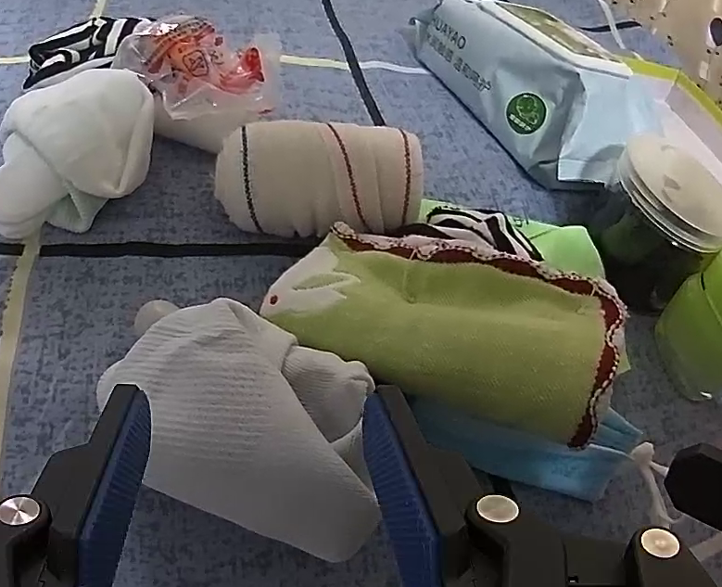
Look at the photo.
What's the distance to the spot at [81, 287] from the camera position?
19.6 cm
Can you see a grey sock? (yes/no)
Yes
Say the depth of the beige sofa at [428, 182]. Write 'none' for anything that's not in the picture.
none
